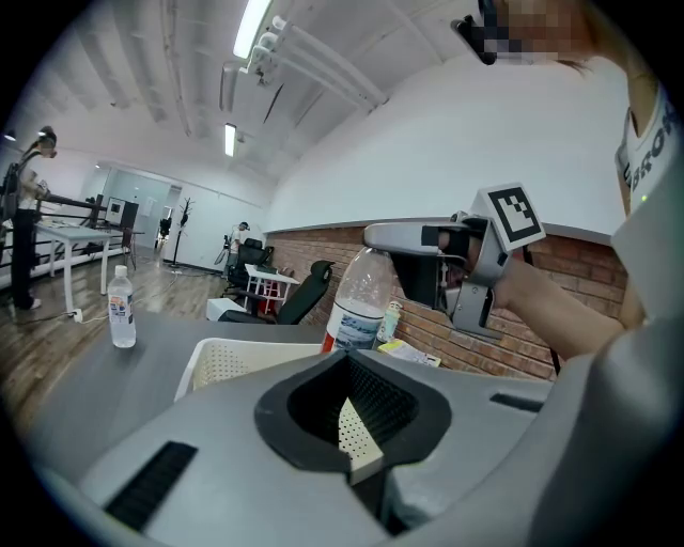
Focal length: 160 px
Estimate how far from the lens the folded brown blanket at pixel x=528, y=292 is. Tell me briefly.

I don't see the folded brown blanket anywhere in the frame.

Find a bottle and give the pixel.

x=358, y=303

